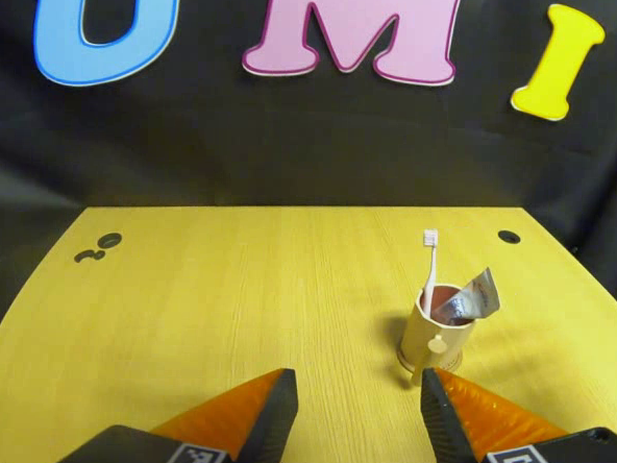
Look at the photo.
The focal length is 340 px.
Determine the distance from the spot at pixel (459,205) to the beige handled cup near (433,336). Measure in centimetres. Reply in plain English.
Straight line: 49.7 centimetres.
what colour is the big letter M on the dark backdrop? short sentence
The letter M is pink.
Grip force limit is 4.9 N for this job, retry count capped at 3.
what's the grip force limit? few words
4.9 N
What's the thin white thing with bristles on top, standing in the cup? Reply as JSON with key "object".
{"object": "toothbrush"}
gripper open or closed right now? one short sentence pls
The gripper is open.
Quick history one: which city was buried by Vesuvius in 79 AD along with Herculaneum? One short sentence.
Pompeii was buried along with Herculaneum.
